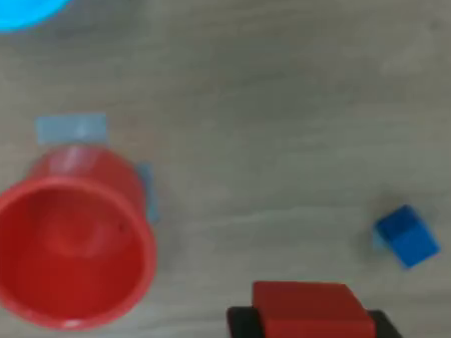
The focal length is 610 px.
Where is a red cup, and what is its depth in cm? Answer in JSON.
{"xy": [67, 249], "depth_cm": 39.4}
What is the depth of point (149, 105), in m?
0.374
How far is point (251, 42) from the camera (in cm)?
36.1
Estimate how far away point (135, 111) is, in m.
0.375
